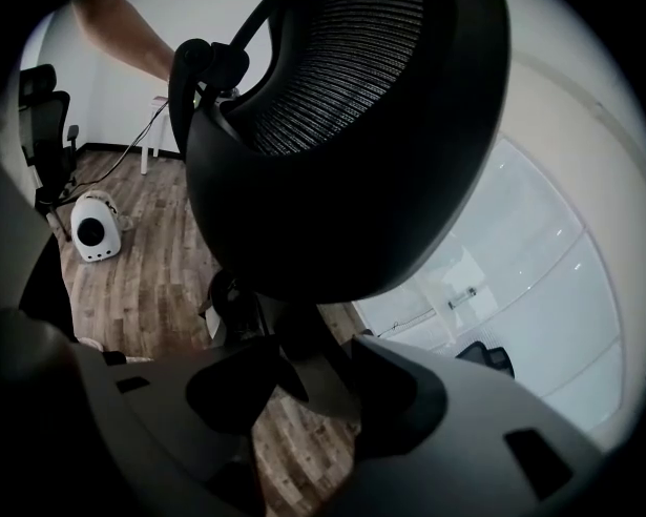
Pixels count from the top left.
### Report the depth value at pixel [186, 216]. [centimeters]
I'd estimate 117.7 cm.

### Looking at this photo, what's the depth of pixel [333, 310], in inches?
Roughly 63.5 in.

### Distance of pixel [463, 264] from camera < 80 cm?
No.

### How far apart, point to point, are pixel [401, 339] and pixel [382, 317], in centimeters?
About 35.6 cm.

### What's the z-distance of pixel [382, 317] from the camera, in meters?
1.615 m from the camera.

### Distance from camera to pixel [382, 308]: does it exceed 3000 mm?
No.

